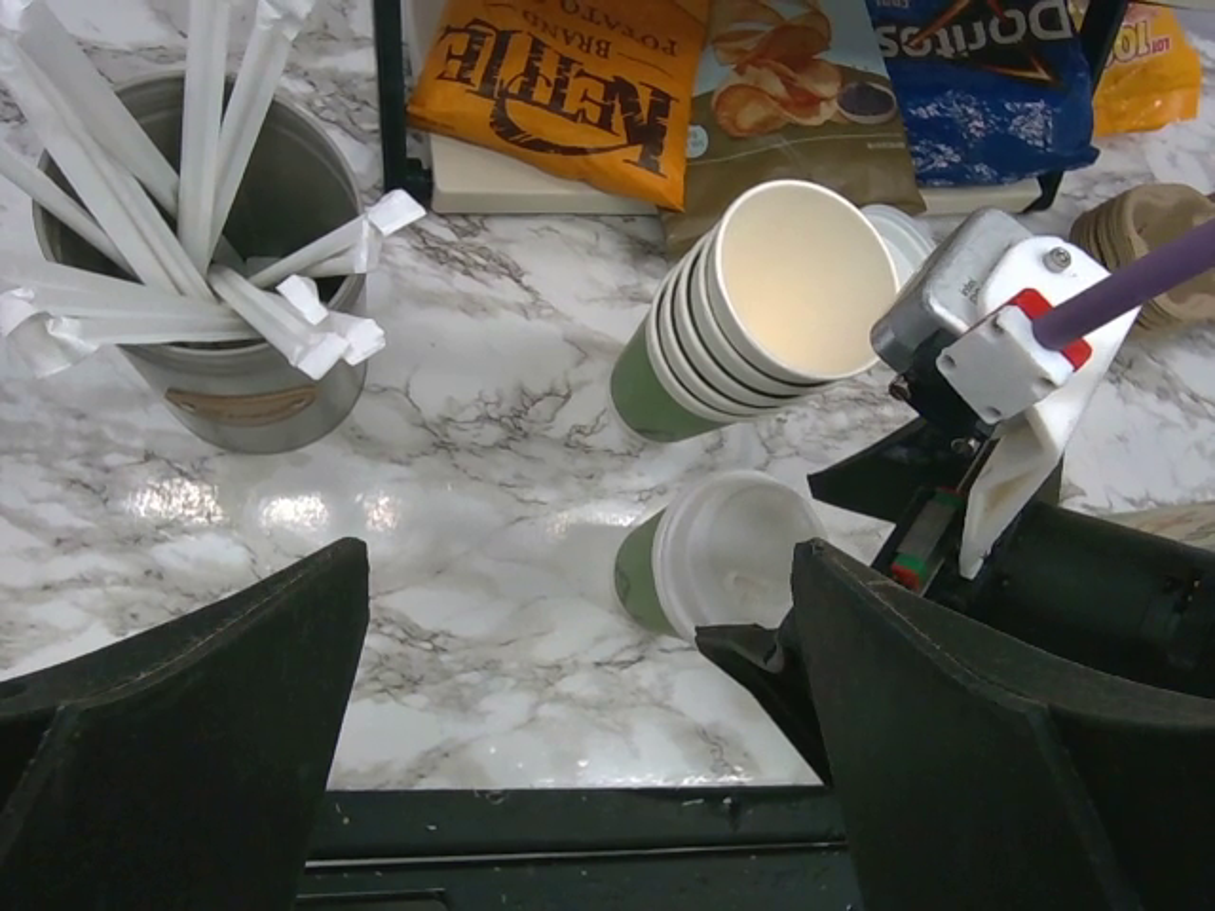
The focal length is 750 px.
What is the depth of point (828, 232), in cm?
32.4
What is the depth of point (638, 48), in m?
0.437
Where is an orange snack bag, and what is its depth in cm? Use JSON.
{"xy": [572, 86], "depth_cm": 41.6}
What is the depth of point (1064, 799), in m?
0.061
